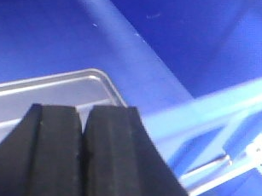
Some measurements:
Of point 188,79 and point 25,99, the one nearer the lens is point 25,99.
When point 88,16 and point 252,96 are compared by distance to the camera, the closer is point 252,96.
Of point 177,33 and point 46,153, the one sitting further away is point 177,33.
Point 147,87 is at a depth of 0.528 meters.
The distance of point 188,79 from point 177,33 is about 0.059 meters.
